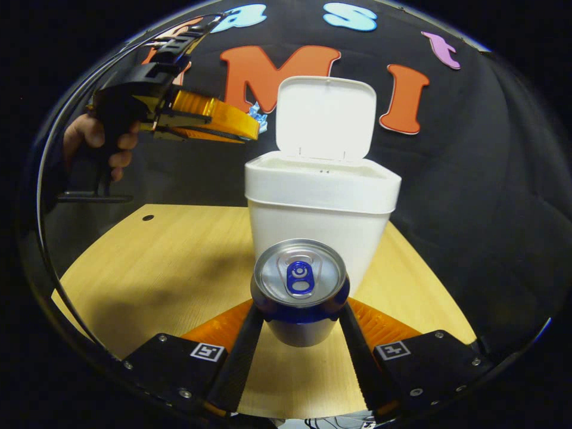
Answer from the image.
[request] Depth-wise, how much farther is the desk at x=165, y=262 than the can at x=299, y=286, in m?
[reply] Approx. 0.296 m
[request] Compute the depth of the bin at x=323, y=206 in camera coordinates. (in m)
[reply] Approx. 0.206 m
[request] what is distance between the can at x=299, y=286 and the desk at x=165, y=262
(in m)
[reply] Approx. 0.441 m
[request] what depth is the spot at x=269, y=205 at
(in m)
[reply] Approx. 0.219 m
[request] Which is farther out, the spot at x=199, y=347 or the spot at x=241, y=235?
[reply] The spot at x=241, y=235
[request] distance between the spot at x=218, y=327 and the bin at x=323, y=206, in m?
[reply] Approx. 0.166 m
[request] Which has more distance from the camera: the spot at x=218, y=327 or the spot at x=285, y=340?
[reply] The spot at x=285, y=340
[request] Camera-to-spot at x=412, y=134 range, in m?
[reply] Approx. 0.483 m
